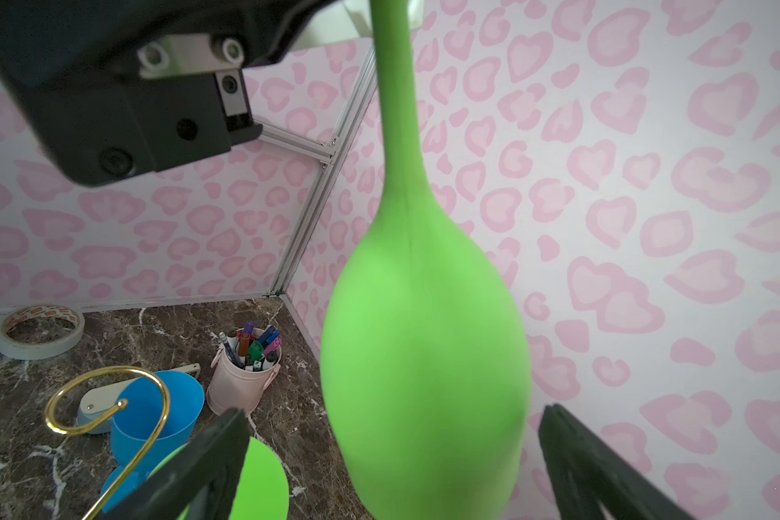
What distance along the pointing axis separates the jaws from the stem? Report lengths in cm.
0.9
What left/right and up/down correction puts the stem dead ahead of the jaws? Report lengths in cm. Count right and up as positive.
+0.3, +6.9
